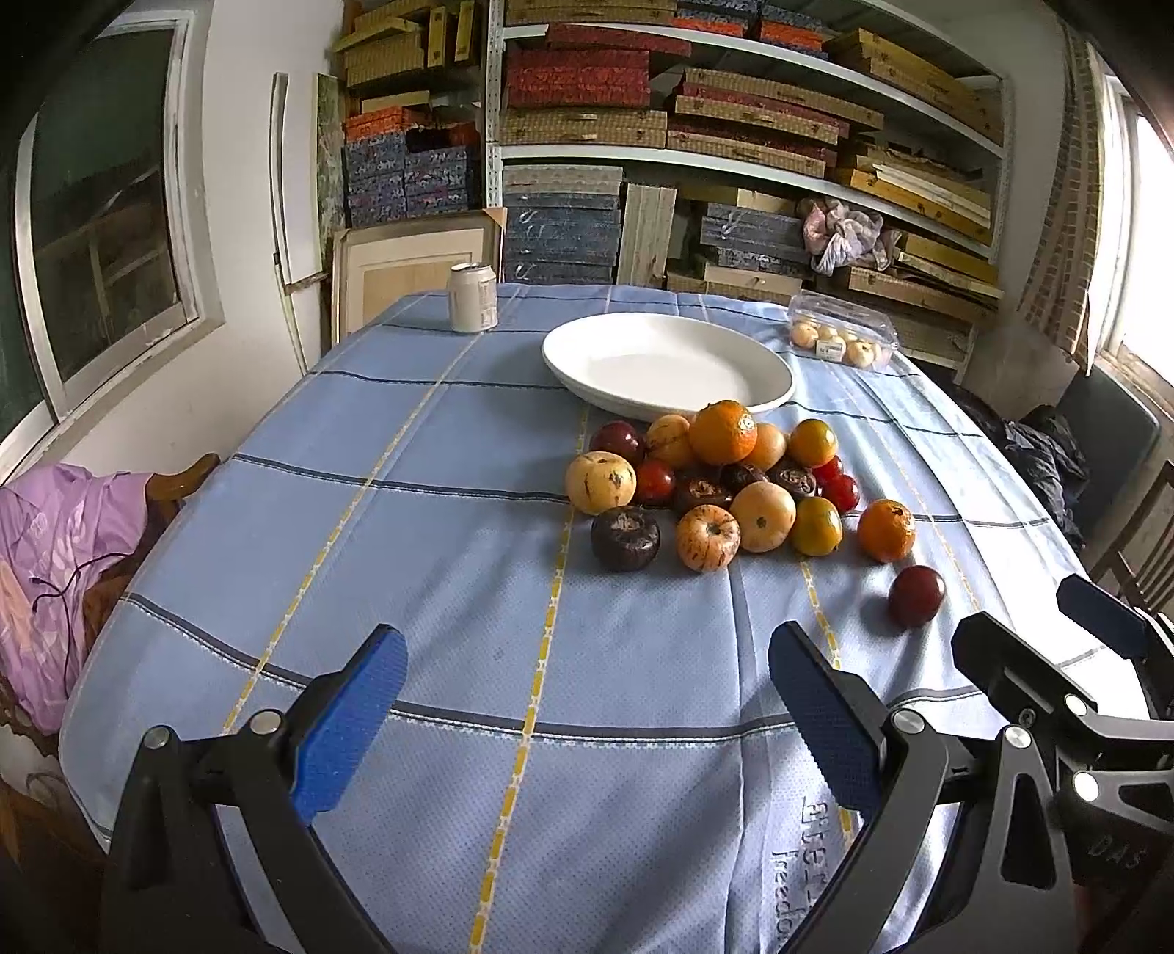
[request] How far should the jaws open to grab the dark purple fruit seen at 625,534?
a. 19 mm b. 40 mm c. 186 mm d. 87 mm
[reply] b.
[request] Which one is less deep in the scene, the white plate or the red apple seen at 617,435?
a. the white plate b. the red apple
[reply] b.
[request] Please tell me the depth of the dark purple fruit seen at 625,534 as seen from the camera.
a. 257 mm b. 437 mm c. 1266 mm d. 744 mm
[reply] a.
